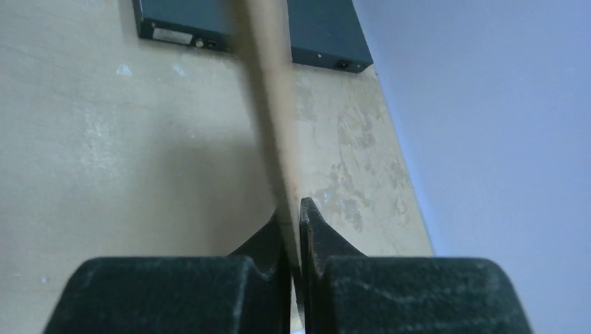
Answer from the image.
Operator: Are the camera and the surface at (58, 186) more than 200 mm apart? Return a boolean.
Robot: True
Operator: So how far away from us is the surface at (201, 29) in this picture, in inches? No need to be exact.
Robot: ~16 in.
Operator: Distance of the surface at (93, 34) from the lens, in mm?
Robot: ~376 mm.
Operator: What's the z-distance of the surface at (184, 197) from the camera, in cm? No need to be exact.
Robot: ~37 cm.
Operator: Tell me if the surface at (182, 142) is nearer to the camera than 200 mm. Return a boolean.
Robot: False
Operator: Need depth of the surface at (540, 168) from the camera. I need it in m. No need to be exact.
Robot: ~0.49 m.
